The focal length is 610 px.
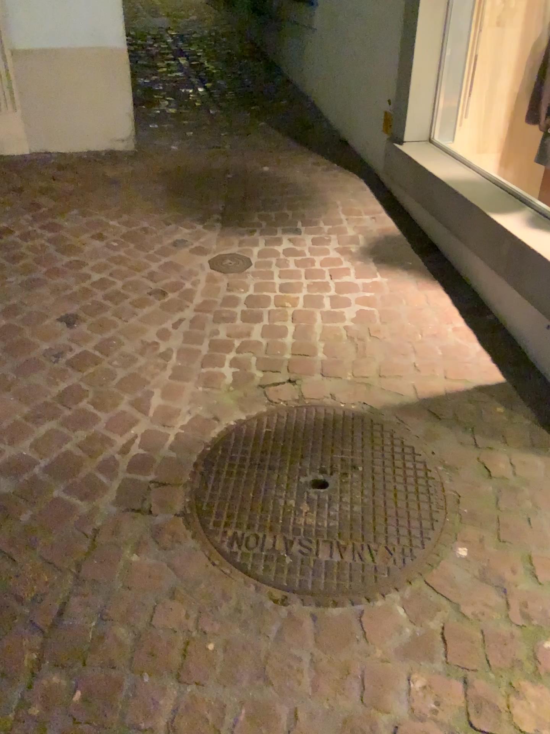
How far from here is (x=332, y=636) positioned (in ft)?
4.37

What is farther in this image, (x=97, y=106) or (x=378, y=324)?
(x=97, y=106)

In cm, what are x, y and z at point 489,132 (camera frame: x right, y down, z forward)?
(115, -120, 323)

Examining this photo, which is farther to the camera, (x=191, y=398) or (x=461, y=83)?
(x=461, y=83)

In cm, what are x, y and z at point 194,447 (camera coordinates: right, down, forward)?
(-24, 26, 182)

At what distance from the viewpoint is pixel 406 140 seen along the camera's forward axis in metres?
3.15

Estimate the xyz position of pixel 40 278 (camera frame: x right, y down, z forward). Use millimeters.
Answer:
(-960, -332, 2502)

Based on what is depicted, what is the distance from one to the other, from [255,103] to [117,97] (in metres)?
1.63

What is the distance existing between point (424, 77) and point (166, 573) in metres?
2.64

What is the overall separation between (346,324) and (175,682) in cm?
144

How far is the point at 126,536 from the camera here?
61.1 inches

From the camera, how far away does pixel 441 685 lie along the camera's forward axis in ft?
4.09

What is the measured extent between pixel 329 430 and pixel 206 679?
2.72 ft

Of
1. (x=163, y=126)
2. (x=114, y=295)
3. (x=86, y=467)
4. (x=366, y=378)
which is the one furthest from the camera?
(x=163, y=126)

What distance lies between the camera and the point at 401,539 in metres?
1.55

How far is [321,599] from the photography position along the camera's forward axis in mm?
1409

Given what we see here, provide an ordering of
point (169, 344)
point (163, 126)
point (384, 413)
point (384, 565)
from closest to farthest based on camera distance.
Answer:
point (384, 565), point (384, 413), point (169, 344), point (163, 126)

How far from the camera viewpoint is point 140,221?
3.01m

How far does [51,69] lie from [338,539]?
123 inches

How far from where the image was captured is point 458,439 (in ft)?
6.03

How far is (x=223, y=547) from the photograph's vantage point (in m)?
1.53

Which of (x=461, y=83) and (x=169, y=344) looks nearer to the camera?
(x=169, y=344)

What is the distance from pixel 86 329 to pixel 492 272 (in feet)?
5.05
